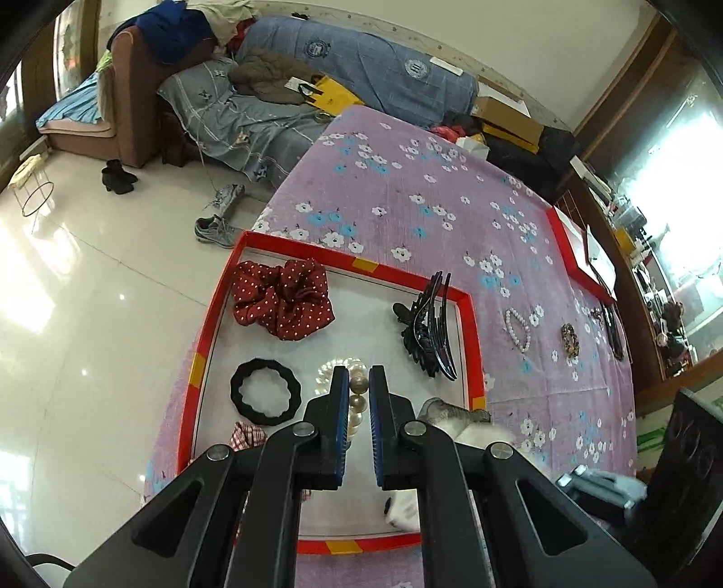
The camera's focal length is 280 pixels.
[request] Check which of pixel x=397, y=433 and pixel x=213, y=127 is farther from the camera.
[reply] Farther: pixel x=213, y=127
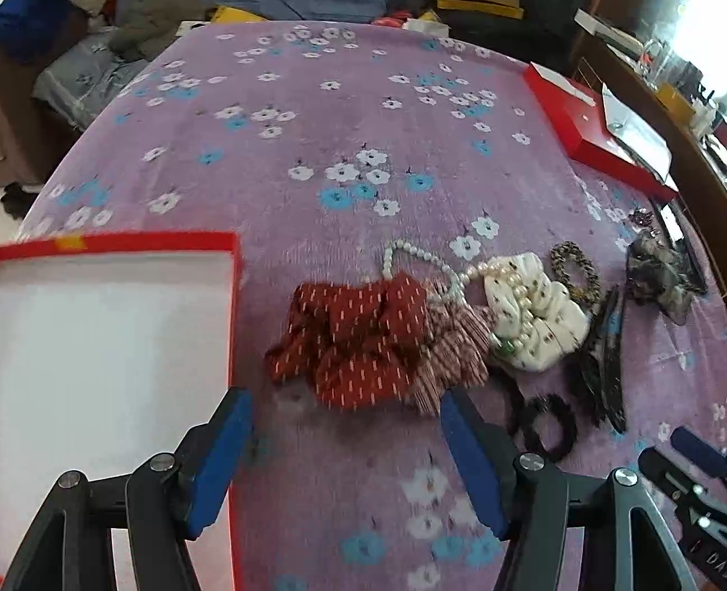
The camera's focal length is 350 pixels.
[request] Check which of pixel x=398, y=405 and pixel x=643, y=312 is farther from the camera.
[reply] Farther: pixel x=643, y=312
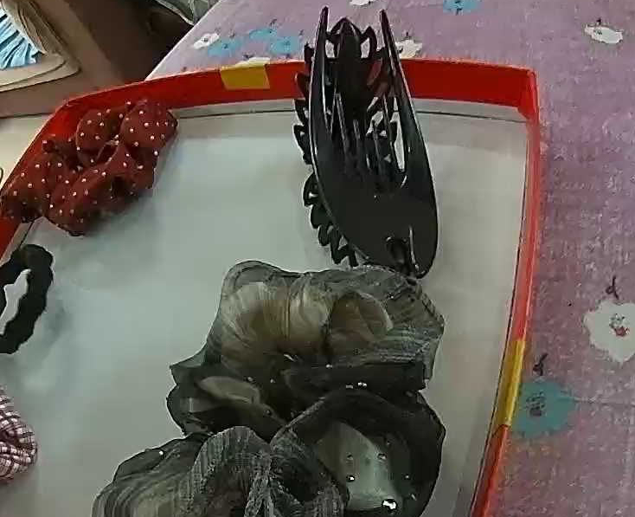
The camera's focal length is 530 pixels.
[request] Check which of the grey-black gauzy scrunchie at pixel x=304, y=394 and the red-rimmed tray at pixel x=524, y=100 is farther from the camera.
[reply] Farther: the red-rimmed tray
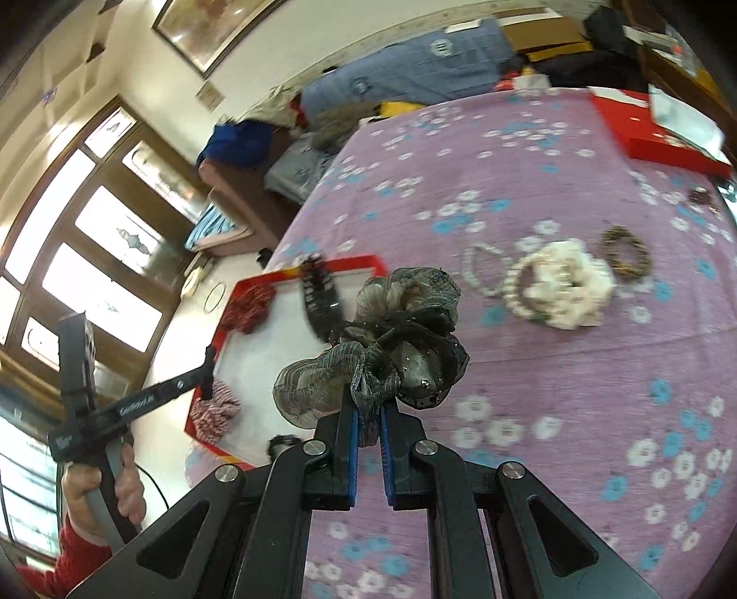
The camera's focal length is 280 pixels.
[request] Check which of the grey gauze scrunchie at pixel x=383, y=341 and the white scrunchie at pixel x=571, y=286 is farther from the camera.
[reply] Farther: the white scrunchie
